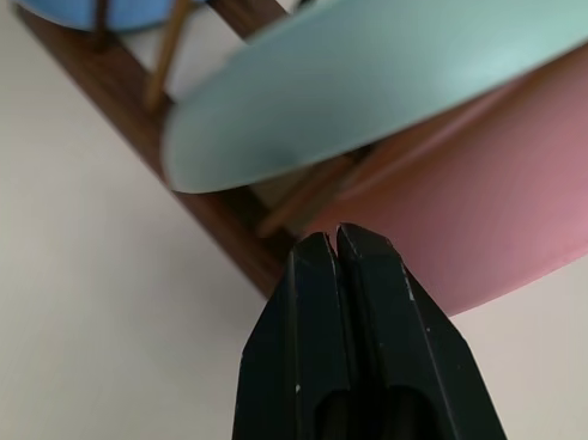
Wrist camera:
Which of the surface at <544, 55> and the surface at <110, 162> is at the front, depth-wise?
the surface at <544, 55>
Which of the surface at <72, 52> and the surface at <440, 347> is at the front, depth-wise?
the surface at <440, 347>
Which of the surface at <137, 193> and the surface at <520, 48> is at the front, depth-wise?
the surface at <520, 48>
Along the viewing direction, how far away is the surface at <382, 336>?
61 millimeters
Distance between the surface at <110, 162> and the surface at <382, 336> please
195 millimeters
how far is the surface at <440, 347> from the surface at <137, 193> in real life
187 millimeters
